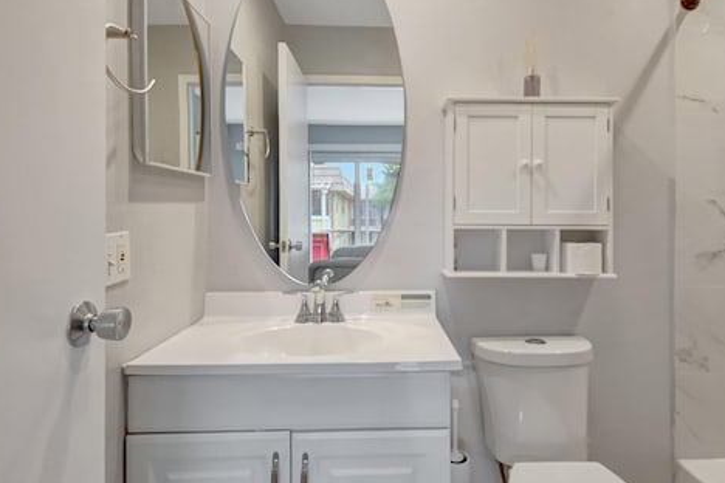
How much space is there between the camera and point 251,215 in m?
1.67

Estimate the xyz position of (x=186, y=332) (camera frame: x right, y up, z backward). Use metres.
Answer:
(-0.53, -0.27, -1.50)

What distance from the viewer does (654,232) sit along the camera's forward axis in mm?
1601

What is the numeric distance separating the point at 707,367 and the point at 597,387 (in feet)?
1.29

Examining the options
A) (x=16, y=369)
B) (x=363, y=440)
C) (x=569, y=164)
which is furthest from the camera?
(x=569, y=164)

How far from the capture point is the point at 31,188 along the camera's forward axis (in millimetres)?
646

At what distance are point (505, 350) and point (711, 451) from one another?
0.89 m

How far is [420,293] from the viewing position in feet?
5.31

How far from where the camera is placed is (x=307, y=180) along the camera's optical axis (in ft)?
5.43

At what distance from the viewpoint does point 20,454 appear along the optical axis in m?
0.64

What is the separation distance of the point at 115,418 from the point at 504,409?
1.06m

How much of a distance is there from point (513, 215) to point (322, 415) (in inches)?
32.4

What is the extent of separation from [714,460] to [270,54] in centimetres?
209

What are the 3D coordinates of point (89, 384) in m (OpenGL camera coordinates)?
(-0.42, -0.22, -0.78)

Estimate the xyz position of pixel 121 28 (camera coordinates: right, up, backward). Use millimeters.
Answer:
(-522, 467, -1060)

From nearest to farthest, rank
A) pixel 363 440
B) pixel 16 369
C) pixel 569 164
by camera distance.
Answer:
pixel 16 369 → pixel 363 440 → pixel 569 164

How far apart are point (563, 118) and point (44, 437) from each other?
1.46m

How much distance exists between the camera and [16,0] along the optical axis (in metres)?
0.61

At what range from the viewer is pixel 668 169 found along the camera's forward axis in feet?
5.18

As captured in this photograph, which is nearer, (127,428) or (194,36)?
(127,428)

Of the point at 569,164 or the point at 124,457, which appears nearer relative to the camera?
the point at 124,457

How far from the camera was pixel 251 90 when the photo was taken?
164cm

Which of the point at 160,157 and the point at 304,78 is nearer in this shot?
the point at 160,157
